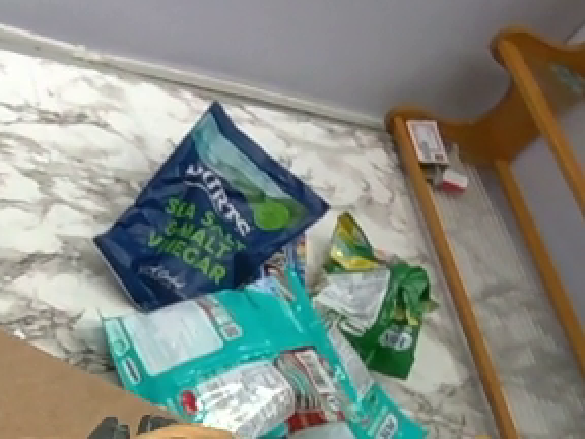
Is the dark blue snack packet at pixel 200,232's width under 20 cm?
yes
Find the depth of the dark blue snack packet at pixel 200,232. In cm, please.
61.7 cm
